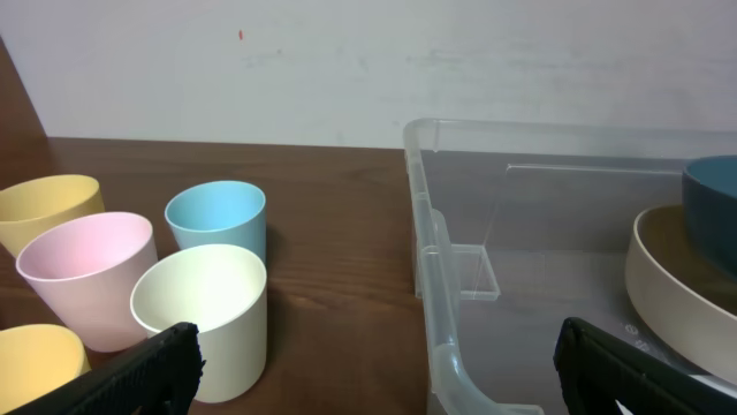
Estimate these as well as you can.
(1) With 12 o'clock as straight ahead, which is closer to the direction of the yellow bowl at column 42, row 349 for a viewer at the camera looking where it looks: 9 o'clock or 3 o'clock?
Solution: 9 o'clock
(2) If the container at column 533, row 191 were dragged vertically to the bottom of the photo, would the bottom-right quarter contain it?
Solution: yes
